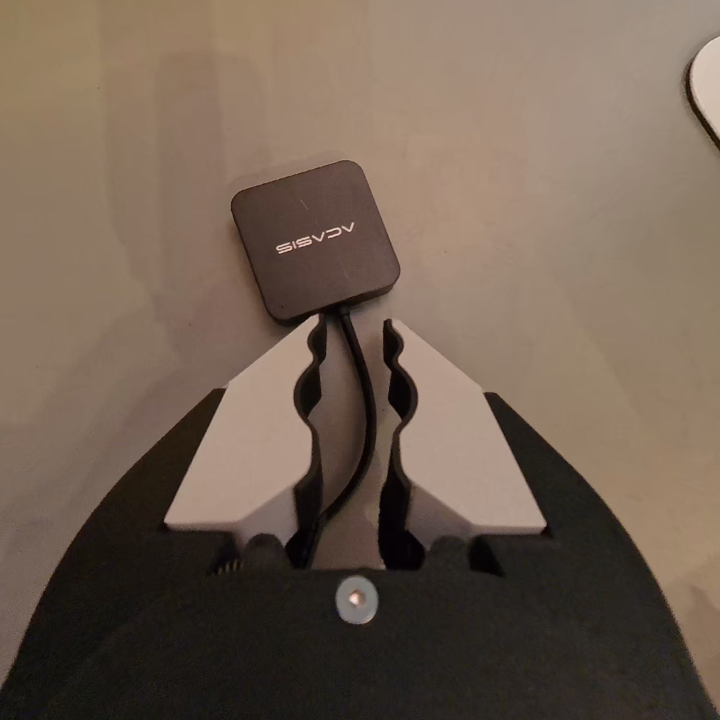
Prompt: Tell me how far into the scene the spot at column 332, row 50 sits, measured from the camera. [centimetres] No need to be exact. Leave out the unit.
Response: 17

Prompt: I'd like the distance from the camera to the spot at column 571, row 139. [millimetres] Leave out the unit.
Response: 181

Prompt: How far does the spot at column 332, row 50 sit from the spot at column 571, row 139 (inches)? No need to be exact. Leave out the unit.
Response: 5

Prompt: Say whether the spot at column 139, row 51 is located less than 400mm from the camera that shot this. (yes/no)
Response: Yes

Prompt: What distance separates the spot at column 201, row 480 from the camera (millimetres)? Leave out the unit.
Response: 70

